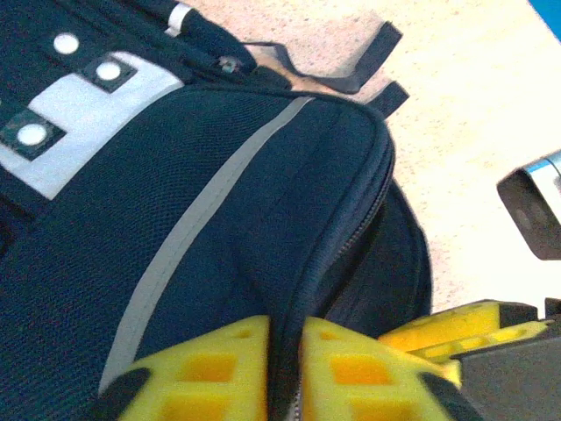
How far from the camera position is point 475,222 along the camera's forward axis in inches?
13.58

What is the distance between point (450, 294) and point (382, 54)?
0.843ft

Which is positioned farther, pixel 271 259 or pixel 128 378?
pixel 271 259

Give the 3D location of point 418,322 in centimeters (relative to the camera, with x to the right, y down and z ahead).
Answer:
(7.1, 5.8, 17.4)

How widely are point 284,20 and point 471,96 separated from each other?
225 mm

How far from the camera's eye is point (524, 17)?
0.430m

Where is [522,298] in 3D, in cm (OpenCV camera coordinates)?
(24.1, 8.8, 33.5)

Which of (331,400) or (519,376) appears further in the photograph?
(519,376)

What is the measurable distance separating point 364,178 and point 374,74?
11.95 inches

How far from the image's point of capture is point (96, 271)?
0.134 metres

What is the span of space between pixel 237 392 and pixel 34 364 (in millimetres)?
105

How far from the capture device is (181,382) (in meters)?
0.061

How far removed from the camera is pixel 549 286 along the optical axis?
34.4cm

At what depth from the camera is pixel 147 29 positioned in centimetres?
24.1

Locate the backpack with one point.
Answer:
[131,219]

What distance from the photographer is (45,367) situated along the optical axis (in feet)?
0.391

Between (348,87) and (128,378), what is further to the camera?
(348,87)

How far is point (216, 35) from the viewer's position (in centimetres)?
26.1
